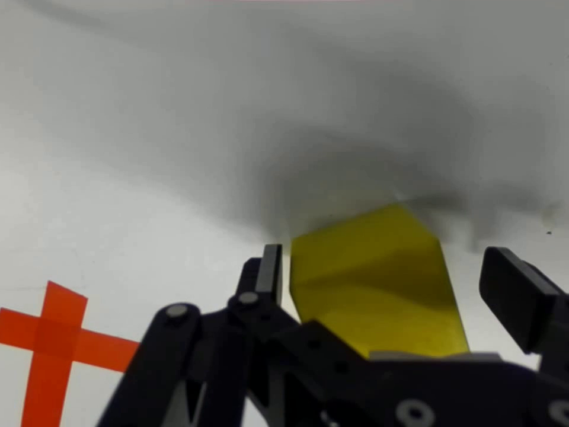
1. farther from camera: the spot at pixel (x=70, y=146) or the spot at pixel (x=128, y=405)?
The spot at pixel (x=70, y=146)
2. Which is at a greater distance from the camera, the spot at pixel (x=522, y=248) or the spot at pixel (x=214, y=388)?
The spot at pixel (x=522, y=248)
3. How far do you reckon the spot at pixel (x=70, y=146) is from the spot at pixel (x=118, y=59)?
41 mm
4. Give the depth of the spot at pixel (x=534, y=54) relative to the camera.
155 mm
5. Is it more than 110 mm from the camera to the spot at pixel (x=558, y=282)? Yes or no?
Yes
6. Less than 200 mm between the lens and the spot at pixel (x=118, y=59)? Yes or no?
Yes
